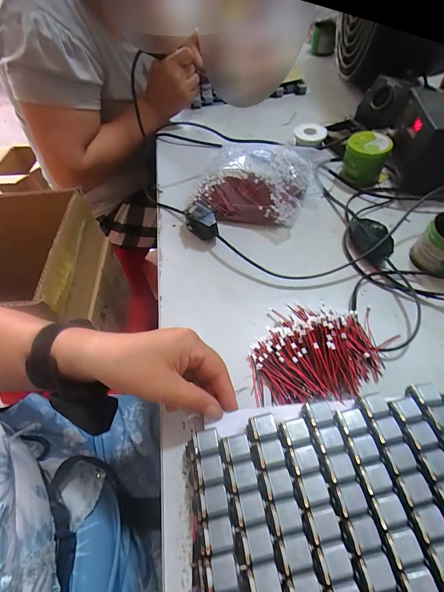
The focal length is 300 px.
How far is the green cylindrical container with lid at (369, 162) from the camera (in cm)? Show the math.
Edges: (377, 131), (351, 185)
Physical size ≈ 8.7 cm
Apparent size = √((377 − 351)² + (185 − 131)²) = 60 px
Distance from the camera = focal length × physical size ÷ apparent size = 300 × 8.7 ÷ 60 = 43.5 cm
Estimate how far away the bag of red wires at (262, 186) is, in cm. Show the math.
Edges: (195, 189), (318, 195)
Physical size ≈ 17.6 cm
Apparent size = √((318 − 195)² + (195 − 189)²) = 123 px
Distance from the camera = focal length × physical size ÷ apparent size = 300 × 17.6 ÷ 123 = 42.9 cm
